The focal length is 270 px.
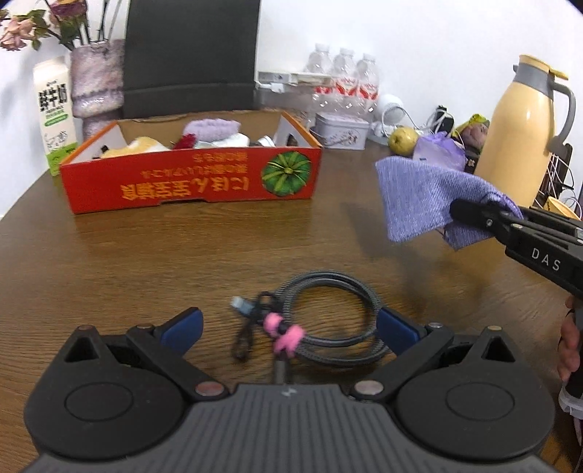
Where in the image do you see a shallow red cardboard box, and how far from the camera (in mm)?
(190, 182), 291 mm

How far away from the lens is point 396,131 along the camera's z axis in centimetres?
52.8

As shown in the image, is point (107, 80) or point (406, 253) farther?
point (107, 80)

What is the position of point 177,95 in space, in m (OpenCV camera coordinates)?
(-0.206, -0.270, 0.416)

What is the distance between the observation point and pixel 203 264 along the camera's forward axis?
9.19 inches

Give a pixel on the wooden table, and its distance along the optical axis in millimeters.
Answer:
(145, 262), 226 millimeters

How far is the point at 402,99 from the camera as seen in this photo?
63.3 cm

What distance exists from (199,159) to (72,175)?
16.4 centimetres

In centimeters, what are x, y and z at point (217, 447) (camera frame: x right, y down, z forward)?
(-1.4, 3.9, 3.9)

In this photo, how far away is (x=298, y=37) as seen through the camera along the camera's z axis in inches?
19.22

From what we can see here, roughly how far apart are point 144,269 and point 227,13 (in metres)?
0.445

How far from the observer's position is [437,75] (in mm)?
598

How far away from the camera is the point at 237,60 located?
40.4 centimetres

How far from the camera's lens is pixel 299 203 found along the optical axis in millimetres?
334

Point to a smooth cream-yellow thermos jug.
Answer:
[521,124]

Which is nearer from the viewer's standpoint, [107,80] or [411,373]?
[411,373]

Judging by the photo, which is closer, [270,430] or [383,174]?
[270,430]

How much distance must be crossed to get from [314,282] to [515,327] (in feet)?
0.714

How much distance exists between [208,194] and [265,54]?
416 mm

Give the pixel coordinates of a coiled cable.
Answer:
[328, 317]

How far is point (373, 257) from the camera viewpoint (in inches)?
10.46
